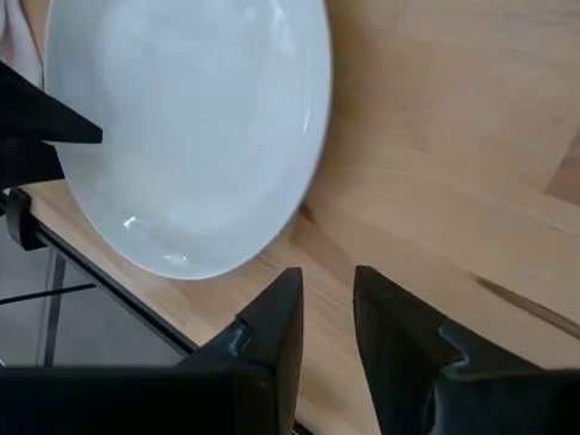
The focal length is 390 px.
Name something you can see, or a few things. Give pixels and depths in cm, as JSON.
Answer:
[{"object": "plate", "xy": [187, 121], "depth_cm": 24.3}]

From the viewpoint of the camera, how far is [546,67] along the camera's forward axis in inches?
5.78

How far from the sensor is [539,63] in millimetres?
148

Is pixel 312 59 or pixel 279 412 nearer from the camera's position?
pixel 279 412

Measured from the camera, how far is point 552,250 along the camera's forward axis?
0.513ft

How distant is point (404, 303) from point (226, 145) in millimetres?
174

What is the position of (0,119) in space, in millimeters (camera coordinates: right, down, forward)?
(-167, -57, 227)

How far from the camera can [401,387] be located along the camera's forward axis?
0.238ft

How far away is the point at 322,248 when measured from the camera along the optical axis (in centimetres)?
21.5

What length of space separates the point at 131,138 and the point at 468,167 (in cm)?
21.9

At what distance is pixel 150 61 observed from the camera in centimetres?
25.2

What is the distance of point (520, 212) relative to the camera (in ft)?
0.526

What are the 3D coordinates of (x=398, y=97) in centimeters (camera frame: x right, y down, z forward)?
(5.0, -5.5, 17.9)

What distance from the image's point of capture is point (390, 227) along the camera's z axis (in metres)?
0.192

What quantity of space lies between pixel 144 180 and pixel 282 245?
0.115m

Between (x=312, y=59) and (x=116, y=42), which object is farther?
(x=116, y=42)

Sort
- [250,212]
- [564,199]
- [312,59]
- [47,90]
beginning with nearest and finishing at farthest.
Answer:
[564,199] < [312,59] < [250,212] < [47,90]

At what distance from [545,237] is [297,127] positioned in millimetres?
120
